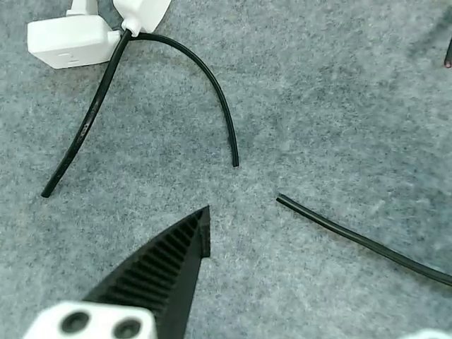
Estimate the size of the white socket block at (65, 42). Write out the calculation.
Actual span ≈ 5.6 cm
Edge pixels: (28, 47), (119, 35)
Apparent span = √((119 − 28)² + (47 − 35)²) = 92 px
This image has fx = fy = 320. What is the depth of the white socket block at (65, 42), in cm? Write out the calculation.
Depth = focal length × actual span ÷ apparent span = 320 × 5.6 ÷ 92 = 19.5 cm
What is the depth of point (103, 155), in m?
0.21
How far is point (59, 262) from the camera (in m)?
0.21
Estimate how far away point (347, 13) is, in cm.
19.3
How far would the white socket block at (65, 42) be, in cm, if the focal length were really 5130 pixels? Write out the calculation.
Depth = focal length × actual span ÷ apparent span = 5130 × 5.6 ÷ 92 = 312.3 cm
